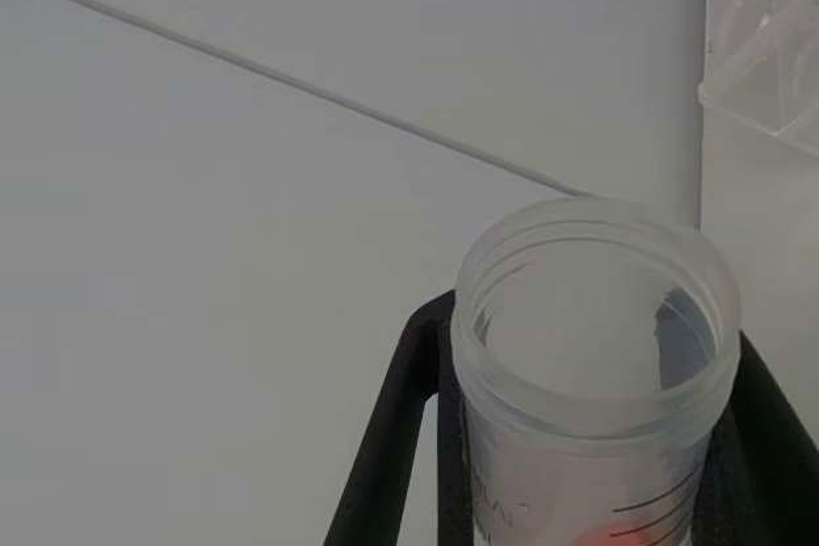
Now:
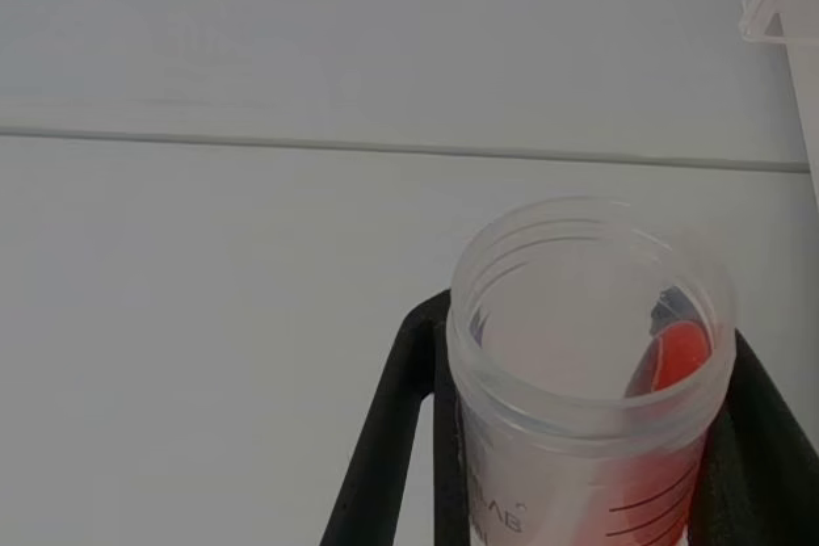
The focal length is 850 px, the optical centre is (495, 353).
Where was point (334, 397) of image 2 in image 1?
[216, 325]
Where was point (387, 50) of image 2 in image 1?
[347, 7]
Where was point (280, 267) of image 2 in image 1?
[188, 181]
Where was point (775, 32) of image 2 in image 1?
[725, 103]
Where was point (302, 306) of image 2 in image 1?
[203, 226]
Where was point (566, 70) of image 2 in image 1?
[509, 84]
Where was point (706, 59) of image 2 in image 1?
[632, 117]
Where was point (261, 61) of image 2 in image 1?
out of view
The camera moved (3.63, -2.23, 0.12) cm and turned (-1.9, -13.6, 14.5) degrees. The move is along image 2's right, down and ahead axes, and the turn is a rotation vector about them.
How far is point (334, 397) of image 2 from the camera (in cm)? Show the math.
Match in image 1: (216, 325)
Lens distortion: small
Without the rotation = (216, 325) rotated by (1.9, 13.6, -14.5) degrees = (423, 342)
Shift in x = 423 − 334 = 89 px
Pixels from centre = 423 − 495 = -72 px
Depth = (focal length × move right − pixels from centre × move ahead) ÷ shift = (850 × 3.63 − (-72) × 0.12) ÷ 89 = (3085.5 − (-8.64)) ÷ 89 = 3094.14 ÷ 89 = 34.8 cm
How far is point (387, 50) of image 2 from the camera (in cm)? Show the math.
Match in image 1: (347, 7)
Lens distortion: small
Without the rotation = (347, 7) rotated by (1.9, 13.6, -14.5) degrees = (463, 5)
Shift in x = 463 − 387 = 76 px
Pixels from centre = 463 − 495 = -32 px
Depth = (focal length × move right − pixels from centre × move ahead) ÷ shift = (850 × 3.63 − (-32) × 0.12) ÷ 76 = (3085.5 − (-3.84)) ÷ 76 = 3089.34 ÷ 76 = 40.6 cm
